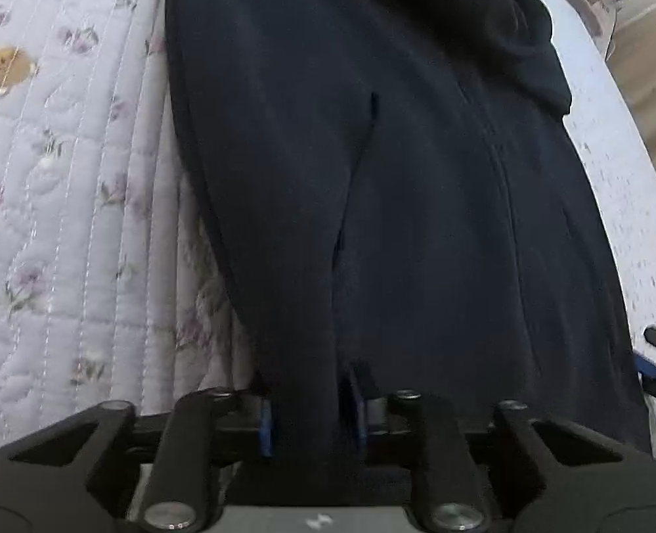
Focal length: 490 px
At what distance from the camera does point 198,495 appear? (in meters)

Roughly 0.063 m.

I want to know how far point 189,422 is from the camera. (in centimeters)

About 8.4 cm.

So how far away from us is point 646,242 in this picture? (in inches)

The depth is 26.3 in.

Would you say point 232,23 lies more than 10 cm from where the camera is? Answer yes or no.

Yes.

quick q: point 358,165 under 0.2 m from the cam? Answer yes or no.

No.

